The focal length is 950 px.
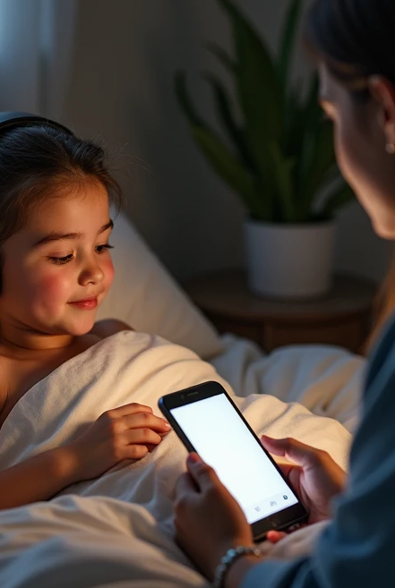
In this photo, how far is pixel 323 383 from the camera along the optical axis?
155 centimetres

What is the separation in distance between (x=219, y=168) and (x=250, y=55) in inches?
11.0

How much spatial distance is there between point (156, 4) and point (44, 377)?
5.05 ft

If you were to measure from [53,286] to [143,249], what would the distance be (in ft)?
1.56

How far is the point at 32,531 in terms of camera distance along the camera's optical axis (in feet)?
2.96

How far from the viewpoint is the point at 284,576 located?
2.61 ft

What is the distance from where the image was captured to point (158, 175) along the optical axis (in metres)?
2.66

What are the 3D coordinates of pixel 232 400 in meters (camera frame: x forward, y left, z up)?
(1.18, -0.04, -0.13)

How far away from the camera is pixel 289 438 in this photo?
3.68 ft

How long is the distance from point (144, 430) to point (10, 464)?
0.58 feet

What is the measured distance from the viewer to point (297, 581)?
0.78 m

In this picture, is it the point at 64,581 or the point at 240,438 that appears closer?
the point at 64,581

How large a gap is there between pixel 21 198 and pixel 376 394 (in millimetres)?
682

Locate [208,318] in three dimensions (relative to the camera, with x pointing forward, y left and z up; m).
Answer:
(2.30, -0.03, -0.06)

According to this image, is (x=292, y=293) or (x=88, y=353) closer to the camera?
(x=88, y=353)

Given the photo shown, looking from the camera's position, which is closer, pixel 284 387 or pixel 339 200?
pixel 284 387

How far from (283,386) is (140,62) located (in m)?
1.26

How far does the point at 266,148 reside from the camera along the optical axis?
232 centimetres

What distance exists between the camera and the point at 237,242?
3.09 m

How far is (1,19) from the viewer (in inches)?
77.6

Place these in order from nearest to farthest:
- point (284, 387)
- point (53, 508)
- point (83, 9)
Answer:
point (53, 508), point (284, 387), point (83, 9)

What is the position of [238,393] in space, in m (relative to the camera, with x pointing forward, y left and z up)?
(1.57, -0.07, -0.17)

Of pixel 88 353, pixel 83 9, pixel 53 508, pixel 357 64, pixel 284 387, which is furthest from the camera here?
pixel 83 9
